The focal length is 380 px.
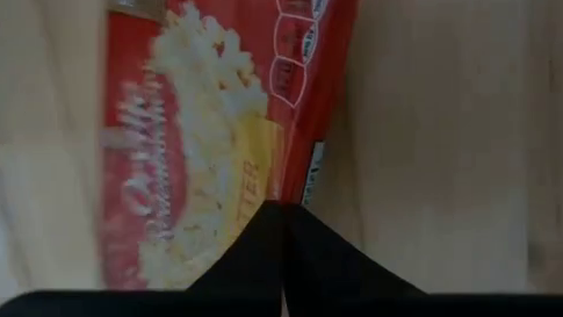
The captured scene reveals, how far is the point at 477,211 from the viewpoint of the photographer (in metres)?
0.12

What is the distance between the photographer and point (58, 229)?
0.651 ft

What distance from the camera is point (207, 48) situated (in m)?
0.13

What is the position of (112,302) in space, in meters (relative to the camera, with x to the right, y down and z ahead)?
(-0.016, 0.013, 0.034)

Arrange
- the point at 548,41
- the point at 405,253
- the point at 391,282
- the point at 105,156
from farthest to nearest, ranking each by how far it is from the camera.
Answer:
the point at 105,156
the point at 405,253
the point at 548,41
the point at 391,282

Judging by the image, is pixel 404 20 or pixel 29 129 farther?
pixel 29 129

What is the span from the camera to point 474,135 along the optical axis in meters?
0.12

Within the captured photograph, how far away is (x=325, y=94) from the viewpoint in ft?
0.38

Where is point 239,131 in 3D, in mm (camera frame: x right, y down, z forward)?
(-15, -9, 130)

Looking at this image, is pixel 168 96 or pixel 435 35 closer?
pixel 435 35

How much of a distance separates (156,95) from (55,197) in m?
0.10

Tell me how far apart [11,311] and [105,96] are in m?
0.14

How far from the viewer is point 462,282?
0.13 meters

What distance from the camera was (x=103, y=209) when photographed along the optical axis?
173 mm

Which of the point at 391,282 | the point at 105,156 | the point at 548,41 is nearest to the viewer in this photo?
the point at 391,282

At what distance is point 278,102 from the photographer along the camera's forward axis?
0.391ft

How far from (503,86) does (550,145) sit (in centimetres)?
2.1

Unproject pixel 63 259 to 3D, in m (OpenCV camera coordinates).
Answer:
(-0.124, 0.057, 0.203)

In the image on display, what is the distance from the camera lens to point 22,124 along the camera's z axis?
190 mm

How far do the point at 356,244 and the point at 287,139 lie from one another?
4.9 cm

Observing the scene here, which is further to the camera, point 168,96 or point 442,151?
point 168,96

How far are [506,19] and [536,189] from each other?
5.0 cm

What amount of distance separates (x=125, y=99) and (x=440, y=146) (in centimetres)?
12.0
